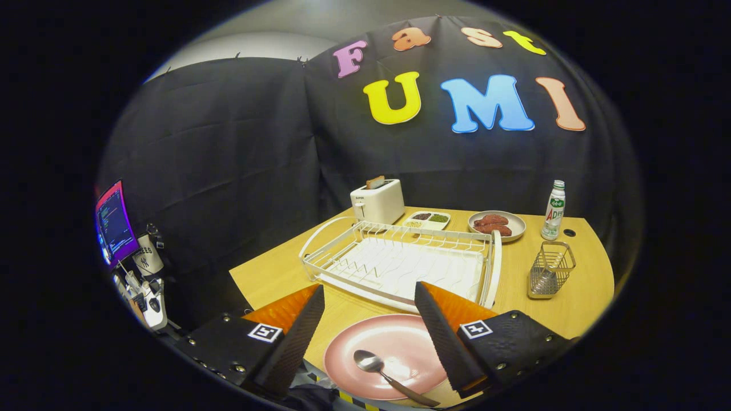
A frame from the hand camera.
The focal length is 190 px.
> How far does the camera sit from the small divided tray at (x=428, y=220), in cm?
67.3 centimeters
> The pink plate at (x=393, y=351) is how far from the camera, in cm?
21.8 centimeters
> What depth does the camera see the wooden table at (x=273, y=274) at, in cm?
47.6 centimeters
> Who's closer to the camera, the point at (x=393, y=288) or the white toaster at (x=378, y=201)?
the point at (x=393, y=288)
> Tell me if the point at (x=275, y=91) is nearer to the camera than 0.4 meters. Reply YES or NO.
NO
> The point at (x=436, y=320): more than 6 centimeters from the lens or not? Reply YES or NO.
YES
